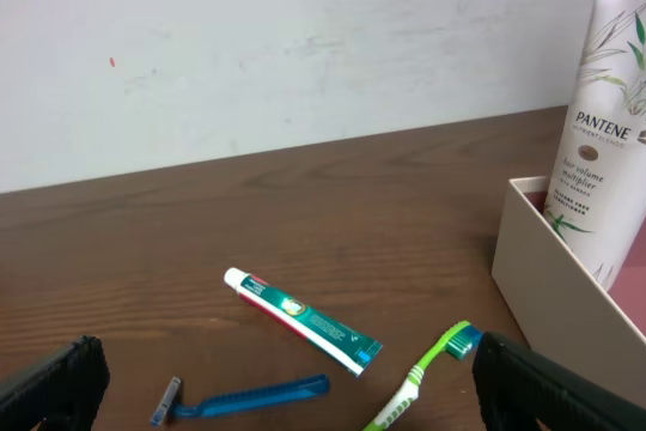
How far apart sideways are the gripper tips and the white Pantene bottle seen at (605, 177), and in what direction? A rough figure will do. Right by 18 centimetres
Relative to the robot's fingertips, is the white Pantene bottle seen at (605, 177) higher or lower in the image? Higher
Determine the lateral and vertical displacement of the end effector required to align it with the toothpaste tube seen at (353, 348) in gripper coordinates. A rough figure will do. Right by 5 centimetres, down by 13 centimetres
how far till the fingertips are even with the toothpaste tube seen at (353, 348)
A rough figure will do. About 13 centimetres
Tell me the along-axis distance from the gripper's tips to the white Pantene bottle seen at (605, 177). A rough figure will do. About 13 centimetres
